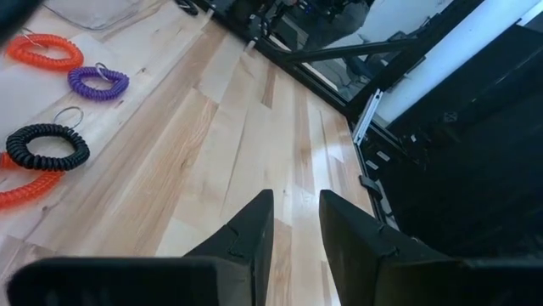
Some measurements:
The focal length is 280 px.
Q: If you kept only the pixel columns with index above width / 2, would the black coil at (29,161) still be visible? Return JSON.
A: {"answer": "no"}
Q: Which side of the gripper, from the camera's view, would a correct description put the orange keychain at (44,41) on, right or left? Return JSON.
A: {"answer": "left"}
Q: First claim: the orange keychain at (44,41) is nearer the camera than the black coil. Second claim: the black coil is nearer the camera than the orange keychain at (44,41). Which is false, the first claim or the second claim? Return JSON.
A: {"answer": "the first claim"}
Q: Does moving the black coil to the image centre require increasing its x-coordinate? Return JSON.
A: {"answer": "yes"}
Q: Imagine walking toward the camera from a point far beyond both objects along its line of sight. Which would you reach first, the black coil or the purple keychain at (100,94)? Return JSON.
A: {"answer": "the purple keychain"}
